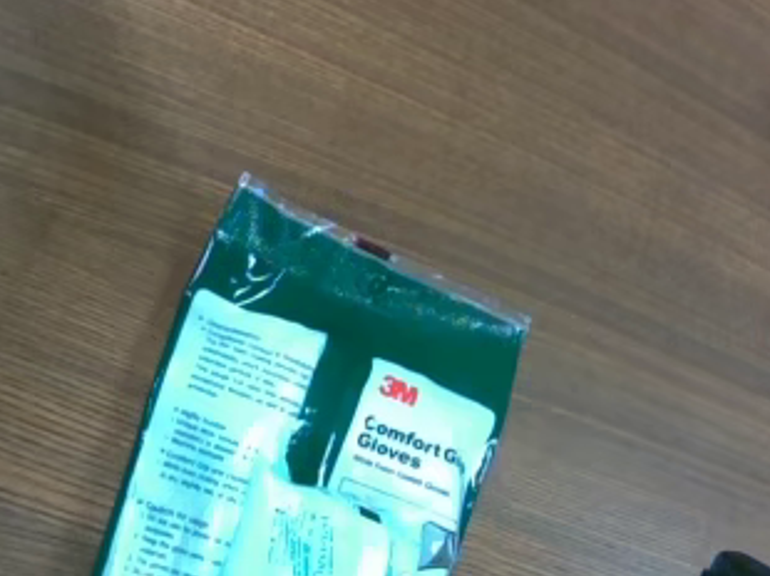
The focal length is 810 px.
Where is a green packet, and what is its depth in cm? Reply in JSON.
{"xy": [336, 371], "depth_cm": 30.2}
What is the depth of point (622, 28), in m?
0.40
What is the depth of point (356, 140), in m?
0.34
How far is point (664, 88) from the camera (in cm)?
40.7
